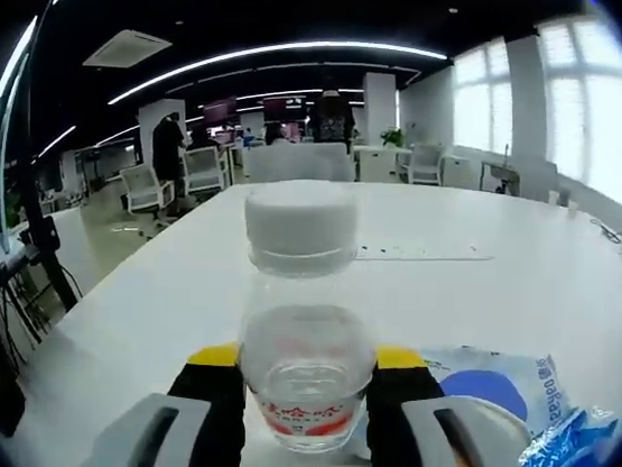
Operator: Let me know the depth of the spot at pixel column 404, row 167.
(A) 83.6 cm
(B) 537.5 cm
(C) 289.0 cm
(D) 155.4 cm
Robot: C
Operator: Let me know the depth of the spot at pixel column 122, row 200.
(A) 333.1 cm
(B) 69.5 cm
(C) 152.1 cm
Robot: A
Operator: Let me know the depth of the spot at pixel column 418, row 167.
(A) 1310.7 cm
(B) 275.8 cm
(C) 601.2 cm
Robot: B
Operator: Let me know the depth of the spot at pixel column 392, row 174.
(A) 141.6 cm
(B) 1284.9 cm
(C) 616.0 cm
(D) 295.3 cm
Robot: D
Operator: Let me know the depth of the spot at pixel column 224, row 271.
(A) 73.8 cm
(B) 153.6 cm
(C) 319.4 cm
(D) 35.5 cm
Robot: D
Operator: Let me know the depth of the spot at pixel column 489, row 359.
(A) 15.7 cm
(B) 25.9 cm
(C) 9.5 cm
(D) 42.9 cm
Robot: A
